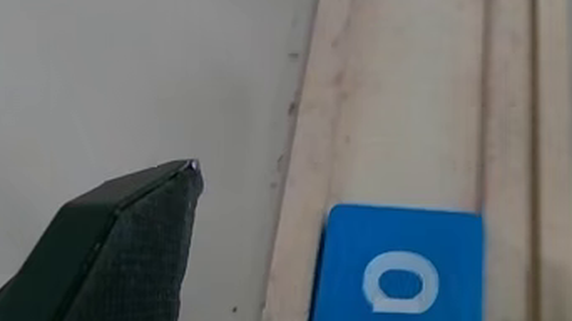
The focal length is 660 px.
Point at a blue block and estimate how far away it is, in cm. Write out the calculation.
Pixel: (398, 291)
Opposite edges: (318, 281), (481, 295)
Size in pixels = √((481 - 318)² + (295 - 281)²) = 164 px
Actual size ≈ 3.0 cm
Depth = focal length × actual size / size in pixels = 660 × 3.0 / 164 = 12.1 cm
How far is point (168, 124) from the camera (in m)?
0.150
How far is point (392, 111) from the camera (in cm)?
14.9
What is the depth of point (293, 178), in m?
0.142
